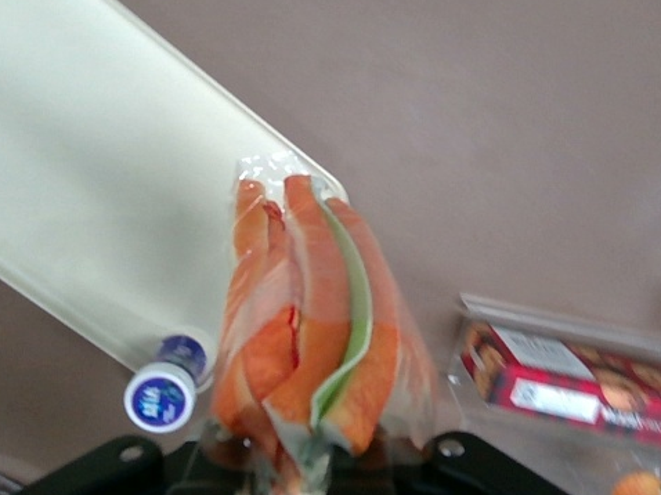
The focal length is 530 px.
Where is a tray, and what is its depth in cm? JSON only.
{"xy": [69, 151], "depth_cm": 48.3}
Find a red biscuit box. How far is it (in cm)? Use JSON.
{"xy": [524, 372], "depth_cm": 42.7}
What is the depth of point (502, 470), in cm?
9.5
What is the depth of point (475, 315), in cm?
53.6
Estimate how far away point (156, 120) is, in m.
0.48
